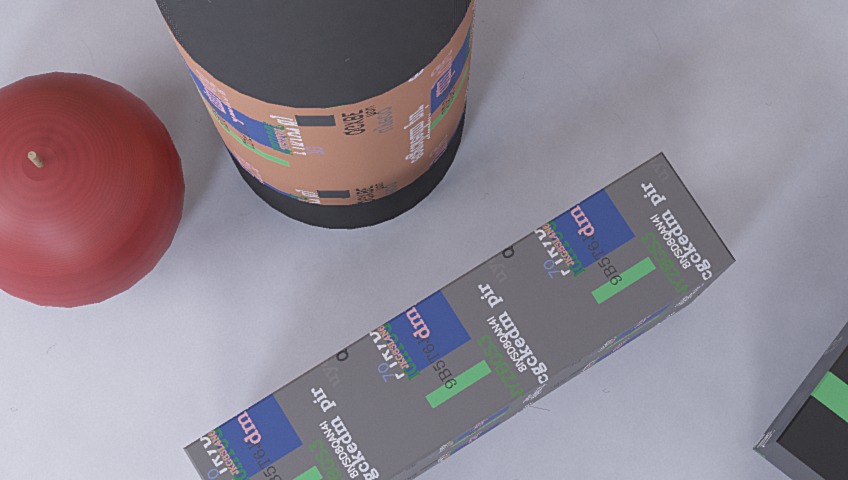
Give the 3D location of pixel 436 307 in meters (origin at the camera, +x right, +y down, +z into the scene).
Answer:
(0.004, 0.020, 0.468)

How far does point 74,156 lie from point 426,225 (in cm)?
13.2

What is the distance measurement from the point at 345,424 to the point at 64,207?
0.114 m

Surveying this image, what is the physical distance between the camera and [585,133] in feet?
1.863

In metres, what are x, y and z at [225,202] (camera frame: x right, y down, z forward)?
(-0.071, -0.013, 0.563)

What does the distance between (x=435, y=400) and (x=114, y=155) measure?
130 mm

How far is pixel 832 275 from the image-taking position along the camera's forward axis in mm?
558

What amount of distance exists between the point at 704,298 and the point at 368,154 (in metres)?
0.155

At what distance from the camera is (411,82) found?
1.359ft

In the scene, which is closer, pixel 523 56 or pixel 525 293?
pixel 525 293

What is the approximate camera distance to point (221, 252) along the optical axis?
1.835 ft

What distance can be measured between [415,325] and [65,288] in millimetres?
119

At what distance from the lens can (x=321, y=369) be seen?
1.524 feet

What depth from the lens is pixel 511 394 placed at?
0.463 m

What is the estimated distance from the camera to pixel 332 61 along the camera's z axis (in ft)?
1.221

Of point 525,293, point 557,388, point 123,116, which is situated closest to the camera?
point 525,293

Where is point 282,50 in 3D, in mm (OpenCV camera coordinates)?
(-33, -44, 362)

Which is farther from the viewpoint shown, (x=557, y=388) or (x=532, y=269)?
(x=557, y=388)

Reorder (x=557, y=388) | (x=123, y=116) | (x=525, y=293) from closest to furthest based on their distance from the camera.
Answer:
1. (x=525, y=293)
2. (x=123, y=116)
3. (x=557, y=388)

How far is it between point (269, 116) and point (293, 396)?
0.089 m

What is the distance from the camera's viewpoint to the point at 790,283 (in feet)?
1.828

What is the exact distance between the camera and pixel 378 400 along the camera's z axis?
0.463 meters
